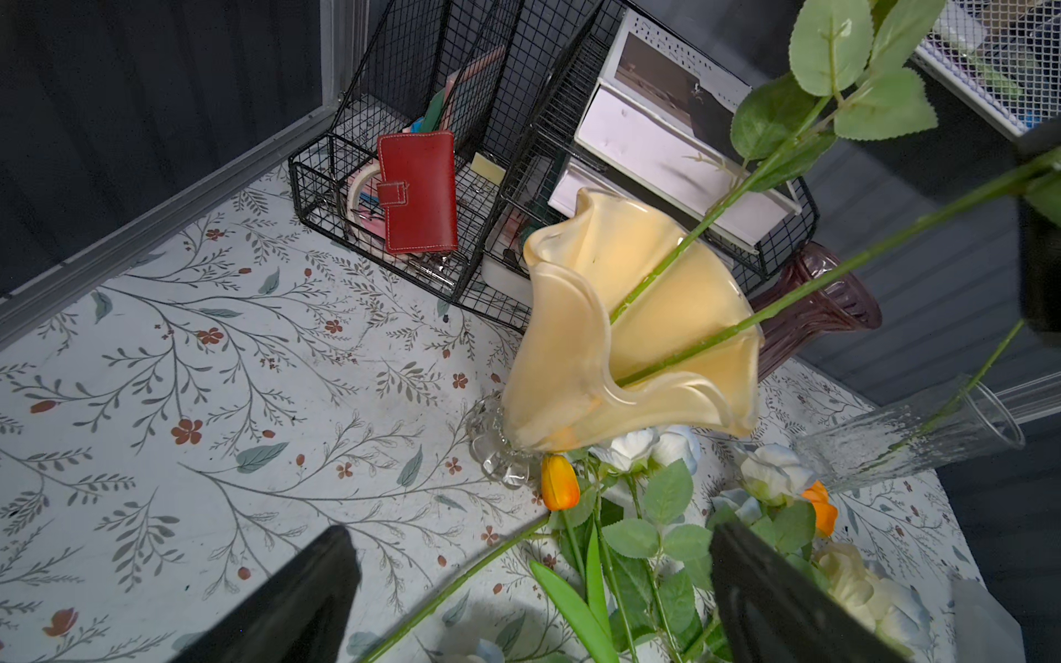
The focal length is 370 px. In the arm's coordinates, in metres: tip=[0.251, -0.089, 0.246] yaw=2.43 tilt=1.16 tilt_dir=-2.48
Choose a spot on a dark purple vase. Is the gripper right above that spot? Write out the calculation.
Dark purple vase: at (804, 325)
Where the gripper would land: (398, 600)
Error right in the picture ≈ 0.308 m
Error up in the picture ≈ 0.198 m
Picture right, in the arm's axes = (cos(yaw), sin(yaw)) = (cos(2.43), sin(2.43)) = (-0.757, 0.653)
Picture up, in the arm's axes = (-sin(yaw), cos(yaw)) = (-0.653, -0.757)
Move = error right × picture right + error up × picture up = 0.308 × (-0.757, 0.653) + 0.198 × (-0.653, -0.757) = (-0.362, 0.051) m
Goal = tip + move = (0.251, -0.089) + (-0.362, 0.051) = (-0.111, -0.038) m
Length of the move = √((-0.362)² + 0.051²) = 0.366 m
Lined up (within 0.02 m)? 0.366 ≥ 0.02, so no
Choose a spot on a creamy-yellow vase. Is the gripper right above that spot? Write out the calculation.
Creamy-yellow vase: at (591, 256)
Where the gripper would land: (398, 600)
Error right in the picture ≈ 0.063 m
Error up in the picture ≈ 0.169 m
Picture right, in the arm's axes = (cos(yaw), sin(yaw)) = (cos(2.43), sin(2.43)) = (-0.757, 0.653)
Picture up, in the arm's axes = (-sin(yaw), cos(yaw)) = (-0.653, -0.757)
Move = error right × picture right + error up × picture up = 0.063 × (-0.757, 0.653) + 0.169 × (-0.653, -0.757) = (-0.158, -0.087) m
Goal = tip + move = (0.251, -0.089) + (-0.158, -0.087) = (0.093, -0.176) m
Length of the move = √((-0.158)² + (-0.087)²) = 0.180 m
Lined up (within 0.02 m)? 0.180 ≥ 0.02, so no
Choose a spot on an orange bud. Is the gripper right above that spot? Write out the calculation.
Orange bud: at (557, 473)
Where the gripper would land: (398, 600)
Error right in the picture ≈ 0.114 m
Error up in the picture ≈ 0.087 m
Picture right, in the arm's axes = (cos(yaw), sin(yaw)) = (cos(2.43), sin(2.43)) = (-0.757, 0.653)
Picture up, in the arm's axes = (-sin(yaw), cos(yaw)) = (-0.653, -0.757)
Move = error right × picture right + error up × picture up = 0.114 × (-0.757, 0.653) + 0.087 × (-0.653, -0.757) = (-0.143, 0.009) m
Goal = tip + move = (0.251, -0.089) + (-0.143, 0.009) = (0.108, -0.080) m
Length of the move = √((-0.143)² + 0.009²) = 0.143 m
Lined up (within 0.02 m)? 0.143 ≥ 0.02, so no
